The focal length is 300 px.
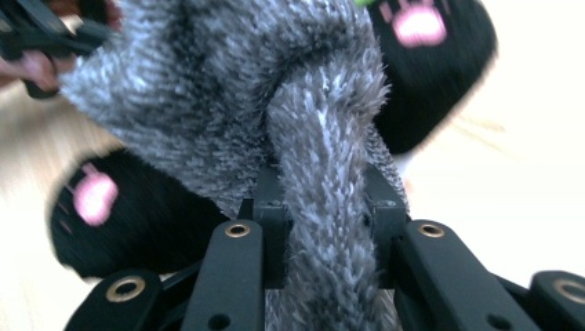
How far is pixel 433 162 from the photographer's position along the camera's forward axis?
0.645 ft

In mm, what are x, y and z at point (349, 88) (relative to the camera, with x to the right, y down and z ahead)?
(16, -21, 83)

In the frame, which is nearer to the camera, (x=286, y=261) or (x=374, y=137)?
(x=286, y=261)

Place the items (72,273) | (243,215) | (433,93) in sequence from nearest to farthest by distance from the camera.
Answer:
(243,215) < (433,93) < (72,273)

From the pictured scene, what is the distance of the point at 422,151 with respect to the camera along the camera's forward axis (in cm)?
20.1

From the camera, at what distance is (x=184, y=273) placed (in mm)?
69

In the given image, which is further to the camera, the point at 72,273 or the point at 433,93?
the point at 72,273

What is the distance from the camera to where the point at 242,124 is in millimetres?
96

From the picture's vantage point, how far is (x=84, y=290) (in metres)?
0.20

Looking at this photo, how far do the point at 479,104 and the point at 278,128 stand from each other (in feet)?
0.61

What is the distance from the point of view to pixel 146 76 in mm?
82

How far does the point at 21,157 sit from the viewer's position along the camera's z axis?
0.884ft

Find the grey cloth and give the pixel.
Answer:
(228,83)

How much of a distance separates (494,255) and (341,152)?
142 millimetres

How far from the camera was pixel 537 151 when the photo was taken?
18.8 cm

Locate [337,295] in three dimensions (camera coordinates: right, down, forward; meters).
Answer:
(0.011, 0.030, 0.069)

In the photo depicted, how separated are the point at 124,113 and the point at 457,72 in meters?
0.11

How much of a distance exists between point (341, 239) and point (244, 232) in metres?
0.02
